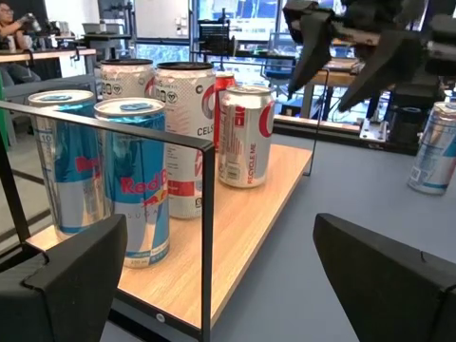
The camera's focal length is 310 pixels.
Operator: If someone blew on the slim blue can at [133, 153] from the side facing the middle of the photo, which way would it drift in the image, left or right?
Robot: left
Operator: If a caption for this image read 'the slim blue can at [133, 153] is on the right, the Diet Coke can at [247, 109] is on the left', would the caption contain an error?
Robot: yes
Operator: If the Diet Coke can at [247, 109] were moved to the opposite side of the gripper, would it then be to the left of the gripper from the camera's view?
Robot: yes
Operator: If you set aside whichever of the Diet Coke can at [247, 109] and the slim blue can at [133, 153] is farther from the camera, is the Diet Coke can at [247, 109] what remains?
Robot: no
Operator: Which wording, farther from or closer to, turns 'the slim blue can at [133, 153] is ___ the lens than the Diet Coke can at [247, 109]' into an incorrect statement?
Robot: farther from
